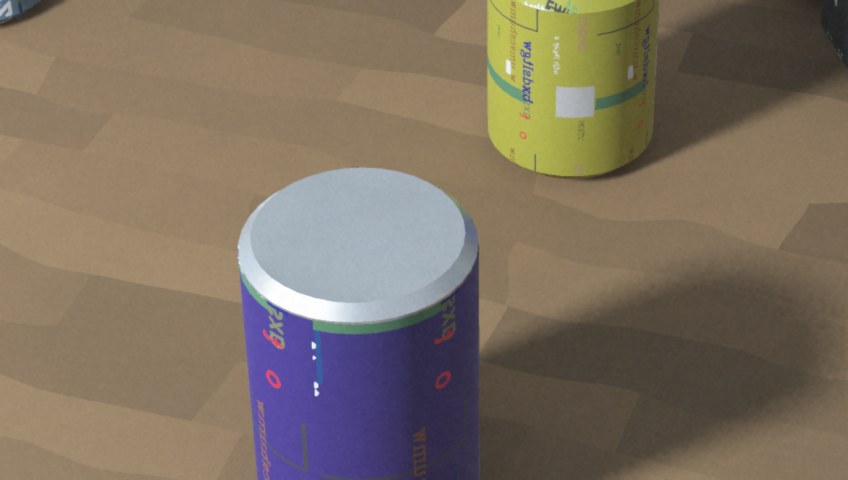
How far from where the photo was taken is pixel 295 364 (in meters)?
0.72

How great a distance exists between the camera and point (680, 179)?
0.93 meters

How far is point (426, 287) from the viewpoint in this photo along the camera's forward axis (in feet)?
2.34

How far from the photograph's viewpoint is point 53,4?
103.4cm

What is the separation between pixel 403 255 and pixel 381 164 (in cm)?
22.0

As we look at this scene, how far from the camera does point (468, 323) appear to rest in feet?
2.41

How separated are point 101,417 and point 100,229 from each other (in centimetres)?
10.5

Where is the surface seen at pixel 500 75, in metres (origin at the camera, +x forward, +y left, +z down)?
(0.913, -0.029, -0.063)

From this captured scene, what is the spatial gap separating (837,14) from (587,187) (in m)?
0.14

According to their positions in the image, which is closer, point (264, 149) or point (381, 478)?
point (381, 478)

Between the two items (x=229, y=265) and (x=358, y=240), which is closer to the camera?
(x=358, y=240)

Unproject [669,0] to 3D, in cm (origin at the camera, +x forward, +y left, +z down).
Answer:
(102.7, -10.5, -10.3)

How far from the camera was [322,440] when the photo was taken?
740 mm

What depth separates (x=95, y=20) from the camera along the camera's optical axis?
1.02 metres

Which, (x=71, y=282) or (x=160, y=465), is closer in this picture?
(x=160, y=465)

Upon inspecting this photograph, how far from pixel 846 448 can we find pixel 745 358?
0.06 m

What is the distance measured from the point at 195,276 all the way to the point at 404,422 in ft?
0.58

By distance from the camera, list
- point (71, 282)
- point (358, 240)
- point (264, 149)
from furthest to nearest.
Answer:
point (264, 149), point (71, 282), point (358, 240)

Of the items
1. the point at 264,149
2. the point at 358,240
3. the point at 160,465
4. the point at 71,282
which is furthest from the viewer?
the point at 264,149

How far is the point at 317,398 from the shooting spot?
2.393 ft

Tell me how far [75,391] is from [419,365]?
17.0 centimetres

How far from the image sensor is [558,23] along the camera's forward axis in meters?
0.88

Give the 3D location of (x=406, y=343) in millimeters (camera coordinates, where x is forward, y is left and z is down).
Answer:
(716, 5, 31)
